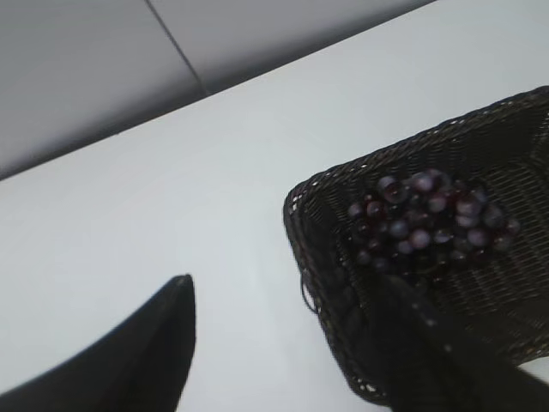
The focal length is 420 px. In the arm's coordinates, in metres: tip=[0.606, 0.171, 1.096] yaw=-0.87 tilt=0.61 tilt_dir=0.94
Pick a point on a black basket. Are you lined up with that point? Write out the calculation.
Black basket: at (313, 258)
Where the gripper would land if lowered straight down: (323, 299)
Gap right in the image ~ -0.008 m
Gap up in the image ~ 0.032 m
Image right, in the arm's axes = (cos(yaw), sin(yaw)) = (cos(-0.87), sin(-0.87)) = (0.645, -0.764)
Image up, in the arm's axes = (-sin(yaw), cos(yaw)) = (0.764, 0.645)
Move = gap right * image right + gap up * image up = -0.008 * (0.645, -0.764) + 0.032 * (0.764, 0.645) = (0.019, 0.027) m
Goal = tip + move = (0.606, 0.171) + (0.019, 0.027) = (0.625, 0.198) m
Distance to move = sqrt(0.019**2 + 0.027**2) = 0.033 m
Lined up (within 0.02 m)? 0.033 >= 0.02, so no
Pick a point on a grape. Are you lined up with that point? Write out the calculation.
Grape: at (425, 221)
Where the gripper would land if lowered straight down: (323, 299)
Gap right in the image ~ 0.089 m
Gap up in the image ~ 0.069 m
Image right, in the arm's axes = (cos(yaw), sin(yaw)) = (cos(-0.87), sin(-0.87)) = (0.645, -0.764)
Image up, in the arm's axes = (-sin(yaw), cos(yaw)) = (0.764, 0.645)
Move = gap right * image right + gap up * image up = 0.089 * (0.645, -0.764) + 0.069 * (0.764, 0.645) = (0.110, -0.023) m
Goal = tip + move = (0.606, 0.171) + (0.110, -0.023) = (0.716, 0.148) m
Distance to move = sqrt(0.110**2 + (-0.023)**2) = 0.112 m
Lined up (within 0.02 m)? 0.112 >= 0.02, so no
